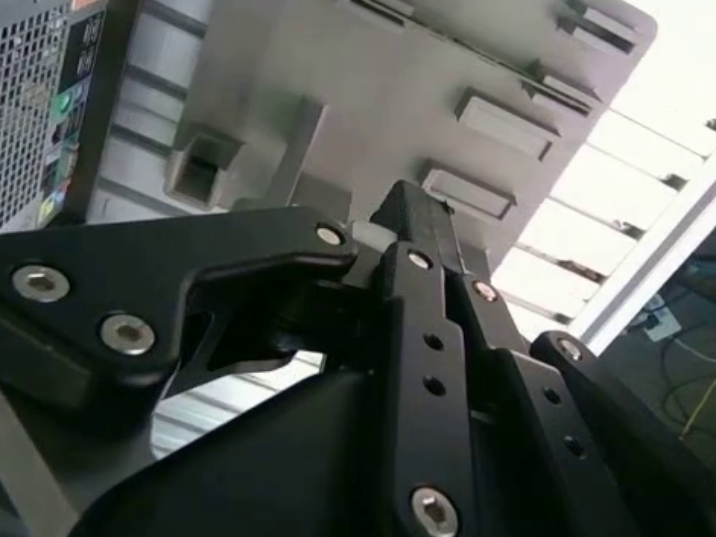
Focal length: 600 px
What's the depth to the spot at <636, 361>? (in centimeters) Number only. 147.5
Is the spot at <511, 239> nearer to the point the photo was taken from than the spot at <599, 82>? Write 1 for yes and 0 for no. 0
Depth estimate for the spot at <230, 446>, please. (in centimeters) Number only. 7.2
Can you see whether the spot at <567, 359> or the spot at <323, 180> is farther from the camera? spot at <323, 180>
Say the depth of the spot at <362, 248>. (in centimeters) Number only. 12.8
